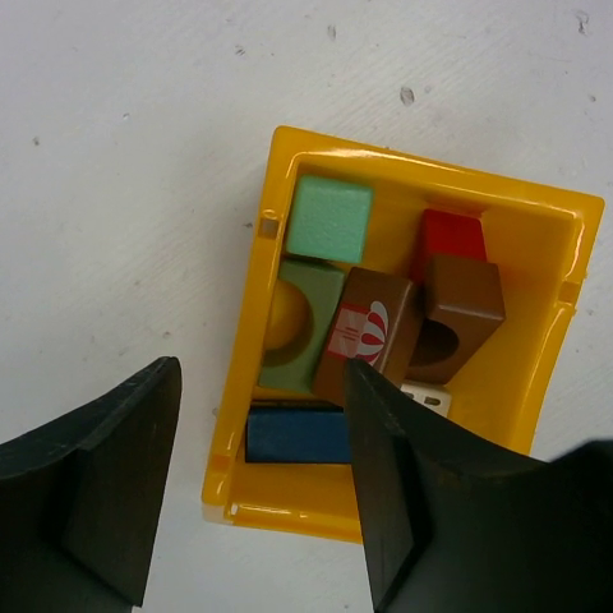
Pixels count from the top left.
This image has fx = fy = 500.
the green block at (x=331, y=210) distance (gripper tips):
0.077 m
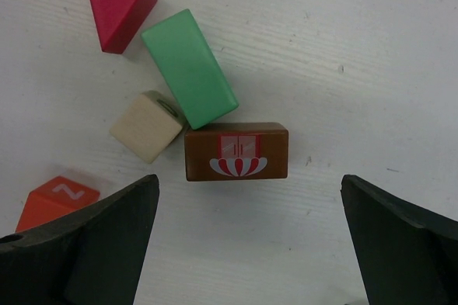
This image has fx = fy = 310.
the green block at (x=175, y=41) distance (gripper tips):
0.080 m
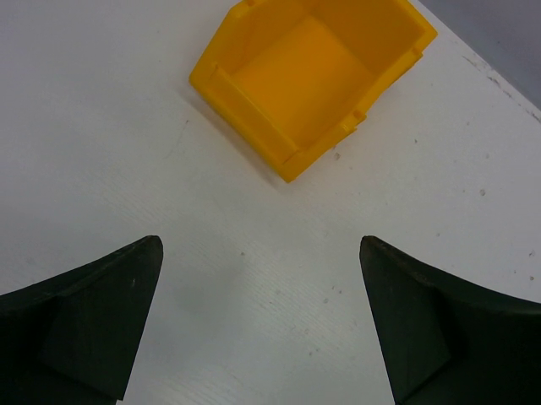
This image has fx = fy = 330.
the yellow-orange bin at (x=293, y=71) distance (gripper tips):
0.238 m
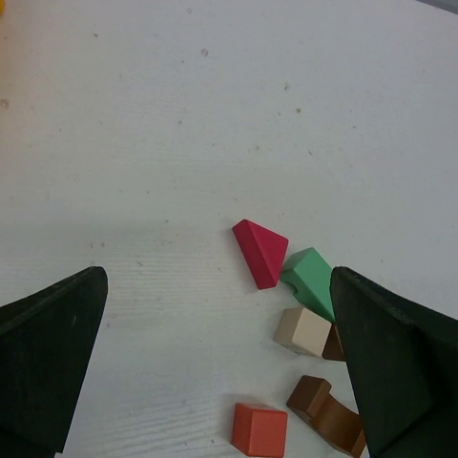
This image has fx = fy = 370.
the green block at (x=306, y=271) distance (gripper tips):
0.172 m
